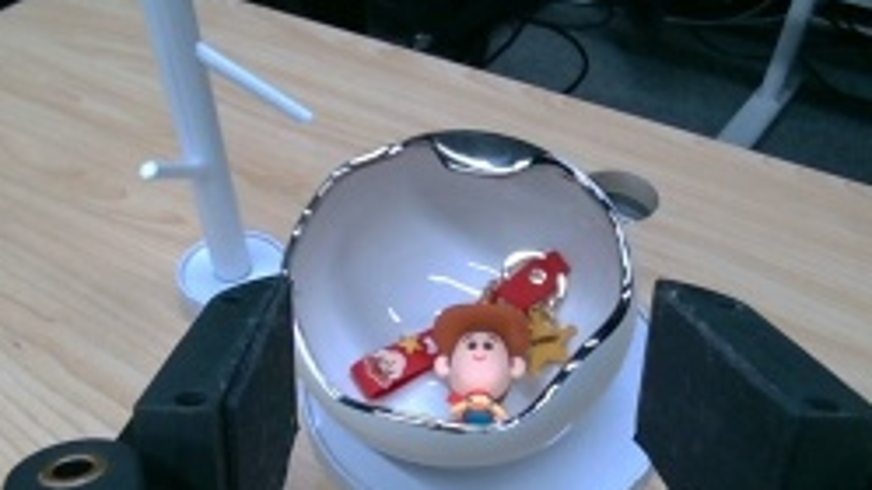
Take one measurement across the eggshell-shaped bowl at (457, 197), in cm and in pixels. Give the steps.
True span ≈ 12.4 cm
Opposite edges: (440, 133), (483, 462)
Span in the image = √((483 - 440)² + (462 - 133)²) = 332 px
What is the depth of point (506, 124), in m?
0.501
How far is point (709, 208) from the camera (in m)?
0.437
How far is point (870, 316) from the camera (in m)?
0.377
